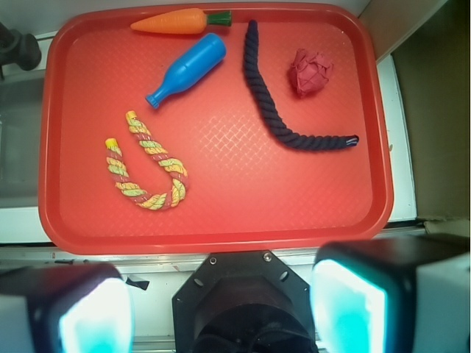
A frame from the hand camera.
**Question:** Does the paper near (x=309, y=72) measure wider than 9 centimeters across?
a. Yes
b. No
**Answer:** b.

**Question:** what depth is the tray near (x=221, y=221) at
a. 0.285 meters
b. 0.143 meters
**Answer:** a.

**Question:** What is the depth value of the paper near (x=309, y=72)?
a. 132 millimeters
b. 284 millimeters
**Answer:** b.

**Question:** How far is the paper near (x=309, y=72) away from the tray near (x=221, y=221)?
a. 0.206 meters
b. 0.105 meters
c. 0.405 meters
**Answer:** a.

